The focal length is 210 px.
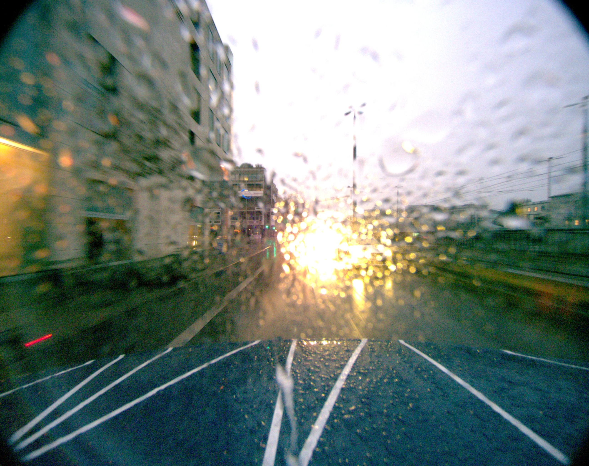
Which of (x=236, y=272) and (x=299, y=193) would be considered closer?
(x=236, y=272)

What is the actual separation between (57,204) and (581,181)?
1539 inches

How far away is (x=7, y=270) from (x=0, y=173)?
4949 mm

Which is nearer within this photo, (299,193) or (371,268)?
(371,268)

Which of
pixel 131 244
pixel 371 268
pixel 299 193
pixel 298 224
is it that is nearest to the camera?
pixel 371 268

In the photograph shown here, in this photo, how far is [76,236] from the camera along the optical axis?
24.5 ft

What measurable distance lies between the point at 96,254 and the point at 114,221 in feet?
15.6

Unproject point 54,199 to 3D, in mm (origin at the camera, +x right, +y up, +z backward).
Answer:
(-7955, 1174, -6817)

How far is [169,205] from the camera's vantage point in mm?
12866

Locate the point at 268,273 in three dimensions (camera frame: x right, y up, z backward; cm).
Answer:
(-110, -158, -854)

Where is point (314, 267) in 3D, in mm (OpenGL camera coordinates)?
(933, -1541, -10032)

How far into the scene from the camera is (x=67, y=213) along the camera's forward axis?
7.21m

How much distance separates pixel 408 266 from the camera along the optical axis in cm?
905

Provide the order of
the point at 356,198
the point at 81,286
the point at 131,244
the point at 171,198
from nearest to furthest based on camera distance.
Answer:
the point at 81,286 < the point at 131,244 < the point at 171,198 < the point at 356,198

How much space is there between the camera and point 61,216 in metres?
7.01

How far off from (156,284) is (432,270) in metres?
9.35

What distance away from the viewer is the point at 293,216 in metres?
58.4

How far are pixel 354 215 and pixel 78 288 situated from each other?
826 inches

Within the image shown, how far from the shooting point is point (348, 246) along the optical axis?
10.3 meters

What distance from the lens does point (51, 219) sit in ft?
22.2

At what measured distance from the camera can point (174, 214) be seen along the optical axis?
13.3 meters

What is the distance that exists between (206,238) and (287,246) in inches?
1036

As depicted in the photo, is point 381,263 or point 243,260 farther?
point 243,260
